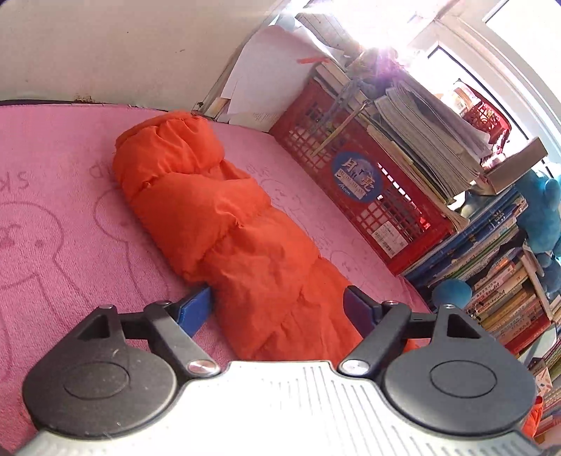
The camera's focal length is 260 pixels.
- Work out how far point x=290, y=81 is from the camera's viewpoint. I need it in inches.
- 16.0 inches
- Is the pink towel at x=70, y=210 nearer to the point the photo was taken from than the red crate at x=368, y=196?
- yes
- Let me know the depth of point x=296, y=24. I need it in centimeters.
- 24.4 centimeters
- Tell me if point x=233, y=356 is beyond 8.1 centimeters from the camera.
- yes
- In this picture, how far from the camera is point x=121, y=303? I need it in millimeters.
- 112 millimeters
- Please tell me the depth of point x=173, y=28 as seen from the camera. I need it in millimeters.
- 193 millimeters
